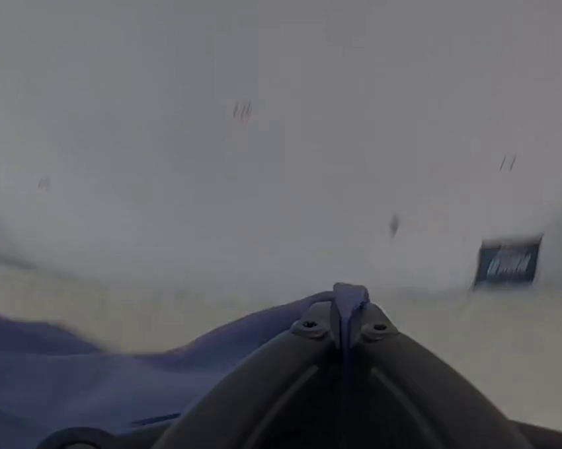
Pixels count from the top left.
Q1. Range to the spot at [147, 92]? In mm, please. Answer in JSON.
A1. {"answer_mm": 820}

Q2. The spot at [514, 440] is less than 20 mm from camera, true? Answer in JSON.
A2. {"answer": false}

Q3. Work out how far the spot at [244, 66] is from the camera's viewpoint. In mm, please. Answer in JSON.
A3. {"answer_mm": 756}

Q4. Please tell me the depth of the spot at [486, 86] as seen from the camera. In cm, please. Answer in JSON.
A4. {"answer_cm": 68.1}

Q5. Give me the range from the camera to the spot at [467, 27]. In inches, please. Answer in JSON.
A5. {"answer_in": 25.0}

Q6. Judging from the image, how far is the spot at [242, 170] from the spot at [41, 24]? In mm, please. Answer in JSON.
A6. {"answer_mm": 685}

